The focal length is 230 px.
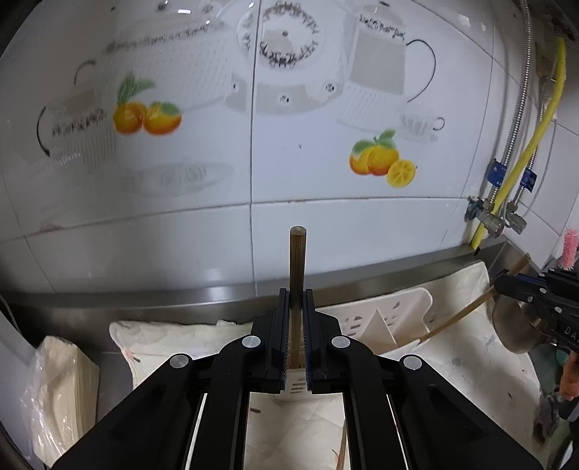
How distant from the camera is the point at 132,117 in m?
0.15

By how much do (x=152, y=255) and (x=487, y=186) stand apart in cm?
53.5

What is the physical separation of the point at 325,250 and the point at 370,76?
0.684 ft

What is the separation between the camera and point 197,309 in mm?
253

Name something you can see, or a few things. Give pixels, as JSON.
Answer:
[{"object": "brown chopstick", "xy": [297, 265]}]

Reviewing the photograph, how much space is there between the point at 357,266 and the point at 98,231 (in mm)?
340

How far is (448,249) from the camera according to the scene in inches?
14.60

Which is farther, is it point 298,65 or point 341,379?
point 298,65

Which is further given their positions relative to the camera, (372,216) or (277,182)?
(372,216)

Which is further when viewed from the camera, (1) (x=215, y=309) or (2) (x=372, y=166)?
(1) (x=215, y=309)

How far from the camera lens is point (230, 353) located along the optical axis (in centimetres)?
7.1

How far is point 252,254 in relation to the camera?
265mm

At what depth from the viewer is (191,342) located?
0.25 m

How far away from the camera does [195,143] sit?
17.8 cm

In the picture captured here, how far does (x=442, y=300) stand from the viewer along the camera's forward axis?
1.257 feet

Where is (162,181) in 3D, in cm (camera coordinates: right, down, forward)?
(-11.7, -4.9, 18.8)

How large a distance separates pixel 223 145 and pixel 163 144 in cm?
5.4

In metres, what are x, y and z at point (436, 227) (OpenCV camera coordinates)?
(0.240, -0.013, 0.328)
